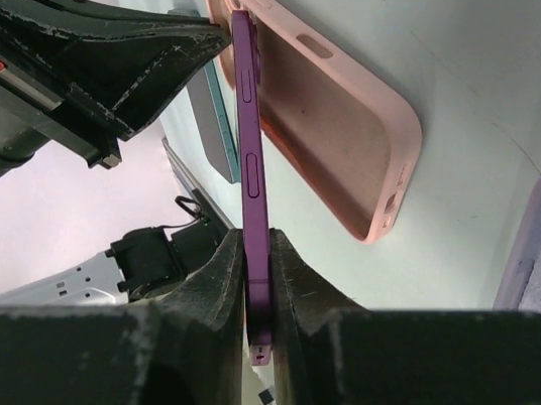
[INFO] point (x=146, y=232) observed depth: 51.6 cm
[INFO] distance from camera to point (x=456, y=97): 11.0 cm
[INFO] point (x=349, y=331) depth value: 3.3 cm
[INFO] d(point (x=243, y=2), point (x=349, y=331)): 17.6 cm
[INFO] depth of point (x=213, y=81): 30.0 cm
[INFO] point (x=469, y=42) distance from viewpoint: 9.9 cm
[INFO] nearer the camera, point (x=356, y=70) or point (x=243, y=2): point (x=356, y=70)
